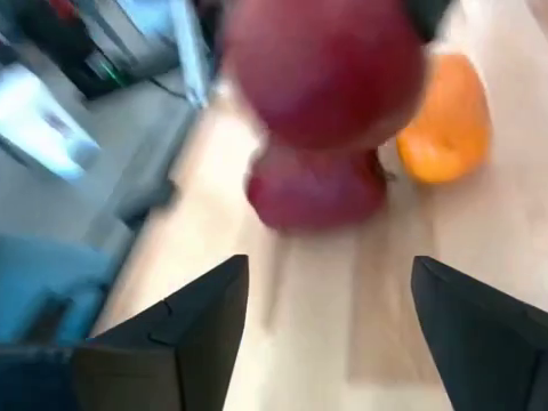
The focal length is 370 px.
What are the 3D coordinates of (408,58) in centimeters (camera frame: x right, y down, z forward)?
(2.8, -3.0, 7.5)

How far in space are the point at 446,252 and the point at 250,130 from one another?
0.225 metres

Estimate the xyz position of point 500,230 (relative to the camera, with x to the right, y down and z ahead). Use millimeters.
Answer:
(115, 12, 181)

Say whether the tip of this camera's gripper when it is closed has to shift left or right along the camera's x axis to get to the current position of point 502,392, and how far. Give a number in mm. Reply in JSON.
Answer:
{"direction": "right", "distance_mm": 24}

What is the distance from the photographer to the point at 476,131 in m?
0.187

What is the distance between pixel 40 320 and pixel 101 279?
0.060 meters

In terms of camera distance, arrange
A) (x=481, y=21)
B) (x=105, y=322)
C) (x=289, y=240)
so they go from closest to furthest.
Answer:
(x=289, y=240), (x=105, y=322), (x=481, y=21)

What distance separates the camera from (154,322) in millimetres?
67

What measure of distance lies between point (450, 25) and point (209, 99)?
0.264m

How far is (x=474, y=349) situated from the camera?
0.237 feet

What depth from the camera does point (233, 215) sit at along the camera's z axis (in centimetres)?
28.6

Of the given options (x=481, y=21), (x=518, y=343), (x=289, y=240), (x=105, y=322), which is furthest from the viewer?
(x=481, y=21)

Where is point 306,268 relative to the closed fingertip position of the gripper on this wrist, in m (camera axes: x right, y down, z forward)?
(0.003, 0.018, 0.113)

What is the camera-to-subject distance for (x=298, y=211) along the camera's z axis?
8.21 inches

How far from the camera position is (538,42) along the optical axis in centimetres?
25.7

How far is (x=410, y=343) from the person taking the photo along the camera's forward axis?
0.166m

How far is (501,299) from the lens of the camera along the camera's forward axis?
7.3 cm

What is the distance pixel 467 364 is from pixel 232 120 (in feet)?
1.130

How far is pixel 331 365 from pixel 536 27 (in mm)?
287

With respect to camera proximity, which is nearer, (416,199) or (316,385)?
(316,385)

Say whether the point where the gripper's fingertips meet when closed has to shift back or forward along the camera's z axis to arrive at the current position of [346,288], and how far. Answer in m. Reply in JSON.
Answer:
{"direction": "forward", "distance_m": 0.092}

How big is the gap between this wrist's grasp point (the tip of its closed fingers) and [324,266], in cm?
11.0

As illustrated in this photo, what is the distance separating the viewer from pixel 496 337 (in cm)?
6.6

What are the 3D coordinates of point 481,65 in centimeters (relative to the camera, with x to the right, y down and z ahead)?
(15.6, -10.5, 26.9)

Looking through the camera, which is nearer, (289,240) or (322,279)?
(322,279)

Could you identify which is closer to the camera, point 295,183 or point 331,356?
point 331,356

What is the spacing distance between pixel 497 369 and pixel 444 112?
0.158m
